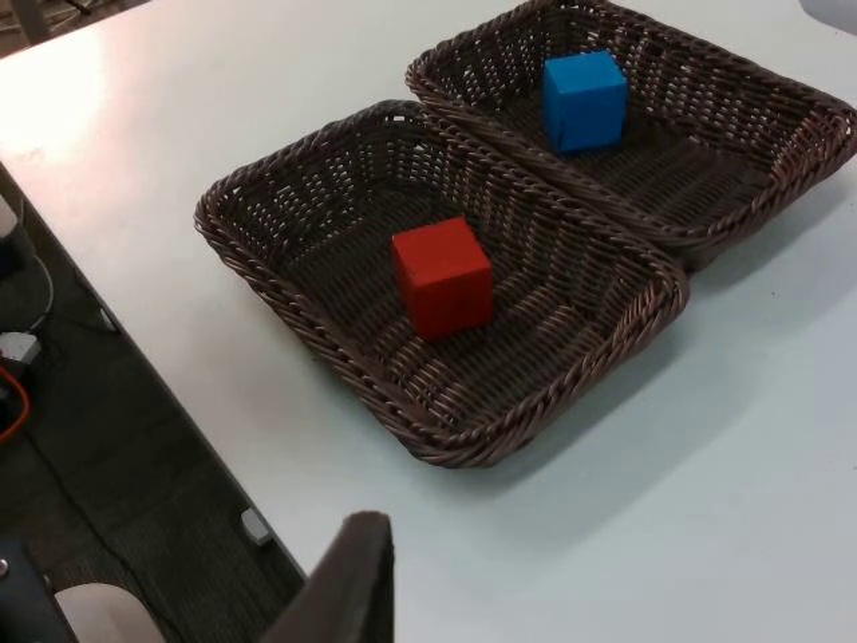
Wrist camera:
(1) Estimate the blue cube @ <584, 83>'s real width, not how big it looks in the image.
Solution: 60 mm.
